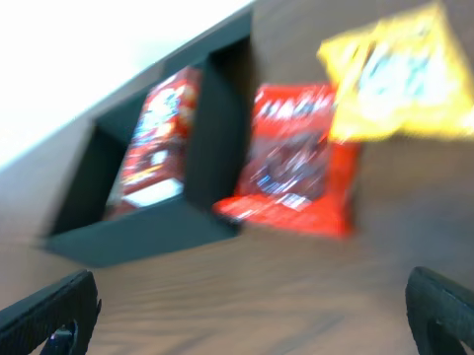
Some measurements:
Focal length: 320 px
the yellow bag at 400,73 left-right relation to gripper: right
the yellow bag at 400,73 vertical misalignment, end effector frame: 1.6 inches up
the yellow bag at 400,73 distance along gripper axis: 7.7 inches
